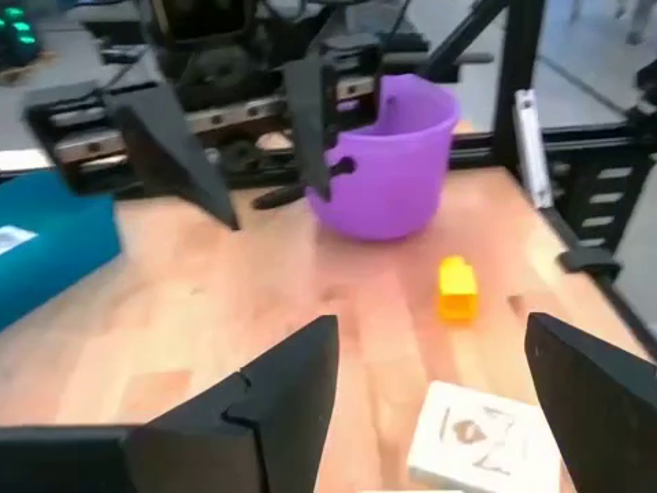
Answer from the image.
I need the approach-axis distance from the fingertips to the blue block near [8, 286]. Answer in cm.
The blue block near [8, 286]: 25.2 centimeters.
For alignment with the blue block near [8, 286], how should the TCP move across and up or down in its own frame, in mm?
It's 343 millimeters to the left and 105 millimeters down.
